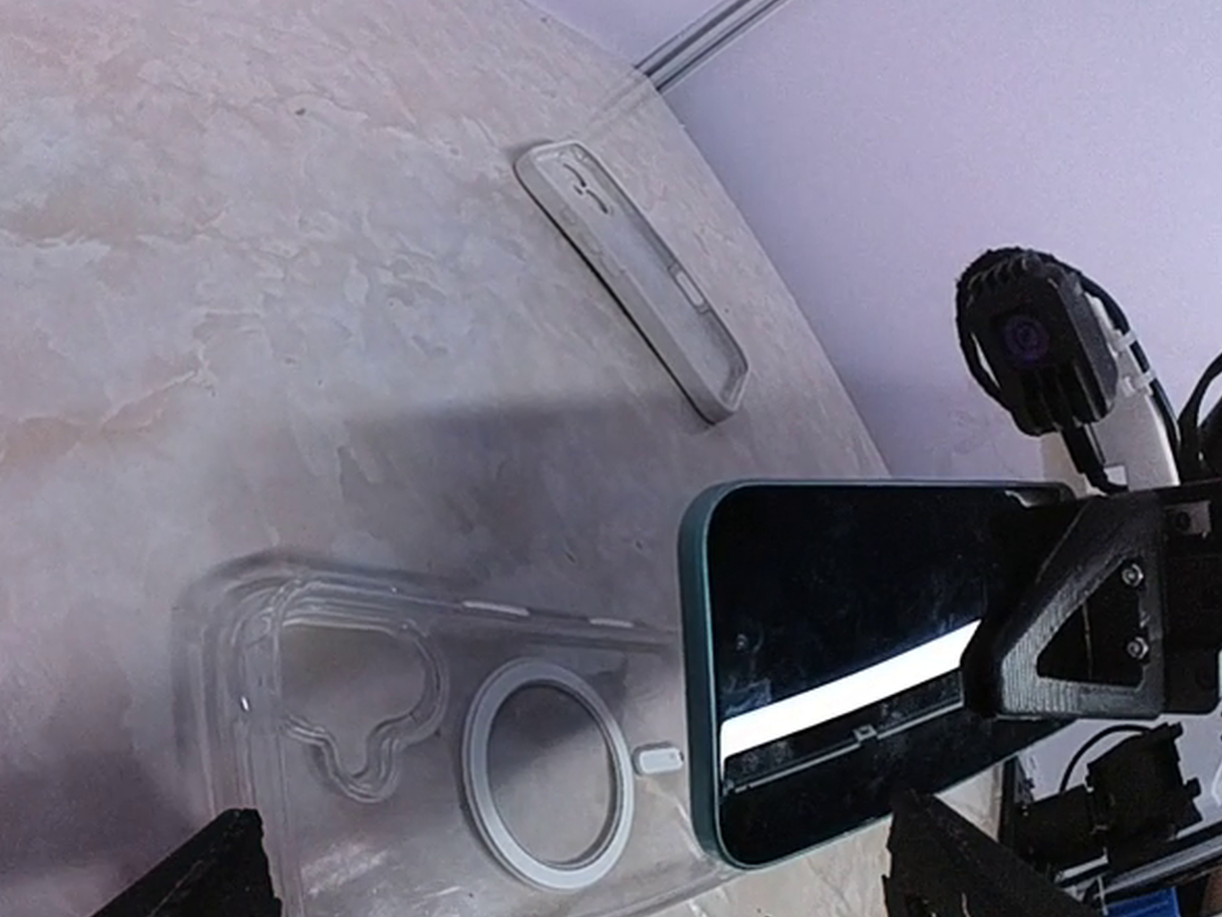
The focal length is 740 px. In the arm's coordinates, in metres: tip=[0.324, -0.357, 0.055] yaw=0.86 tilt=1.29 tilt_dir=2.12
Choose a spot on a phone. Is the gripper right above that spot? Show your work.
Phone: at (838, 597)
Going straight down, the gripper lands at: (392, 884)
Gap right in the picture ≈ 0.040 m
Gap up in the picture ≈ 0.047 m
Picture right, in the arm's axes = (cos(yaw), sin(yaw)) = (cos(0.86), sin(0.86)) = (0.652, 0.758)
Picture up, in the arm's axes = (-sin(yaw), cos(yaw)) = (-0.758, 0.652)
Move = gap right × picture right + gap up × picture up = 0.040 × (0.652, 0.758) + 0.047 × (-0.758, 0.652) = (-0.010, 0.061) m
Target = tip + move = (0.324, -0.357) + (-0.010, 0.061) = (0.314, -0.296) m
Length of the move = √((-0.010)² + 0.061²) = 0.062 m
Lined up (within 0.02 m)? 0.062 ≥ 0.02, so no
